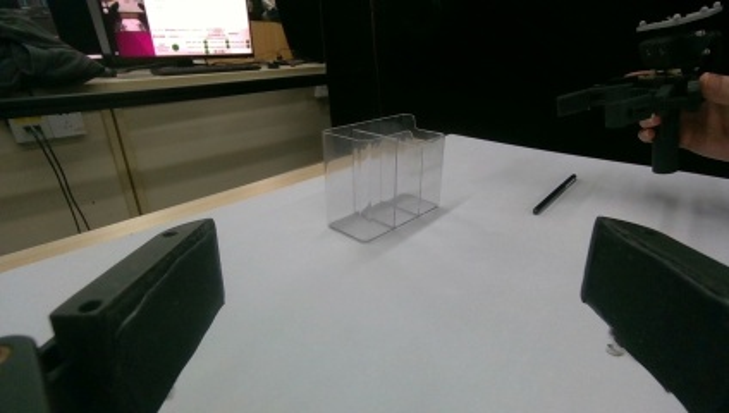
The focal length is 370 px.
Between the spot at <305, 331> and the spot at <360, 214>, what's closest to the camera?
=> the spot at <305, 331>
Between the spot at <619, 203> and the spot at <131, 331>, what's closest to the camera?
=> the spot at <131, 331>
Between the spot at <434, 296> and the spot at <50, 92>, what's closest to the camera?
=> the spot at <434, 296>
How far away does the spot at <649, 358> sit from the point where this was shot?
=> 7.1 cm
